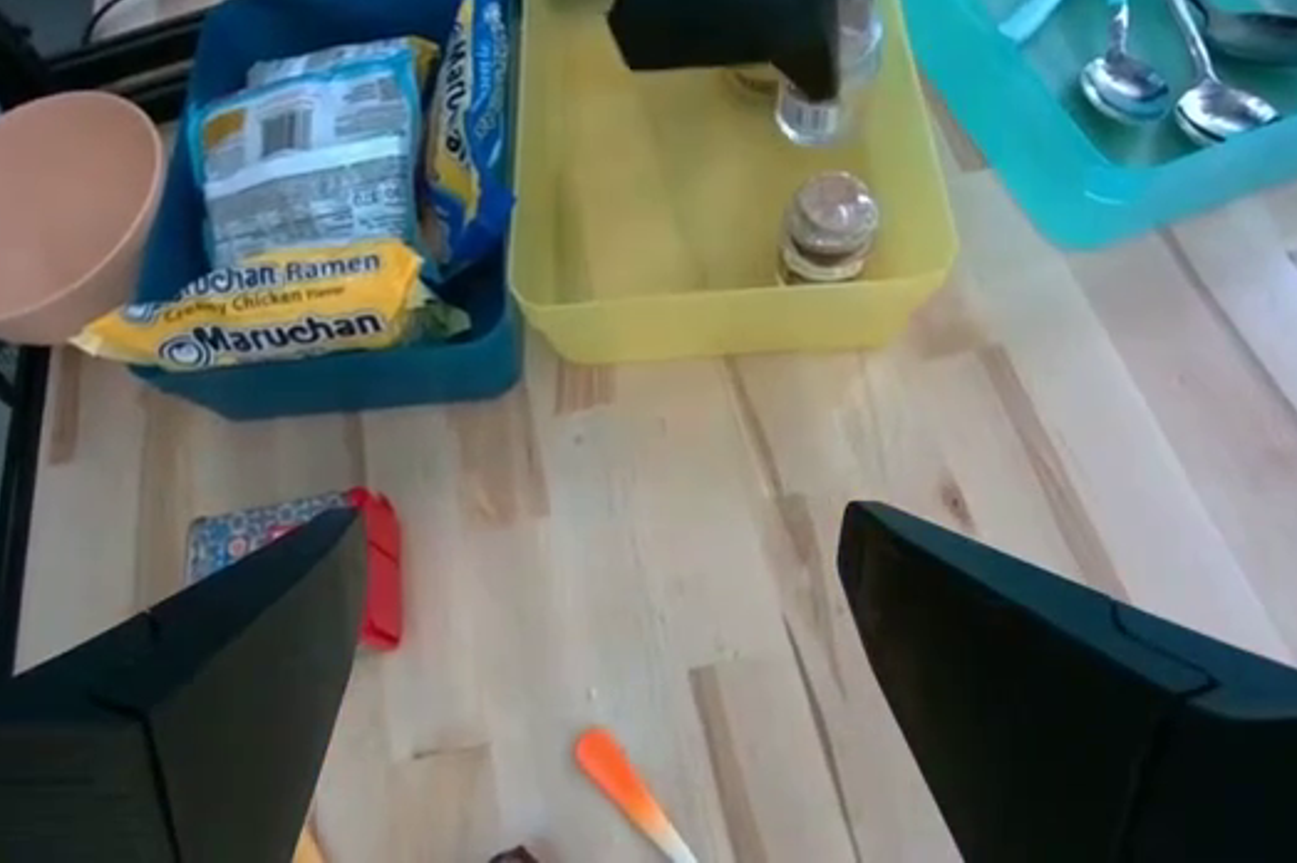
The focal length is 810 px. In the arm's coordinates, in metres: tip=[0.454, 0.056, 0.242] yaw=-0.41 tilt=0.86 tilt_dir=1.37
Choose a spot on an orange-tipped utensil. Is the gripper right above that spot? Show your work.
Orange-tipped utensil: at (596, 750)
Going straight down, the gripper lands at: (718, 728)
Error right in the image ~ -0.049 m
Error up in the image ~ -0.007 m
Image right, in the arm's axes = (cos(yaw), sin(yaw)) = (cos(-0.41), sin(-0.41)) = (0.917, -0.399)
Image up, in the arm's axes = (-sin(yaw), cos(yaw)) = (0.399, 0.917)
Move = error right * image right + error up * image up = -0.049 * (0.917, -0.399) + (-0.007) * (0.399, 0.917) = (-0.048, 0.013) m
New position = tip + move = (0.454, 0.056) + (-0.048, 0.013) = (0.406, 0.069) m
Distance to move = sqrt((-0.048)**2 + 0.013**2) = 0.050 m
Lined up (within 0.02 m)? 0.050 >= 0.02, so no
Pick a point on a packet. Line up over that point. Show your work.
Packet: at (469, 194)
Going straight down, the gripper lands at: (718, 728)
Error right in the image ~ -0.086 m
Error up in the image ~ 0.222 m
Image right, in the arm's axes = (cos(yaw), sin(yaw)) = (cos(-0.41), sin(-0.41)) = (0.917, -0.399)
Image up, in the arm's axes = (-sin(yaw), cos(yaw)) = (0.399, 0.917)
Move = error right * image right + error up * image up = -0.086 * (0.917, -0.399) + 0.222 * (0.399, 0.917) = (0.010, 0.238) m
New position = tip + move = (0.454, 0.056) + (0.010, 0.238) = (0.464, 0.294) m
Distance to move = sqrt(0.010**2 + 0.238**2) = 0.238 m
Lined up before moving (within 0.02 m)? 0.238 >= 0.02, so no
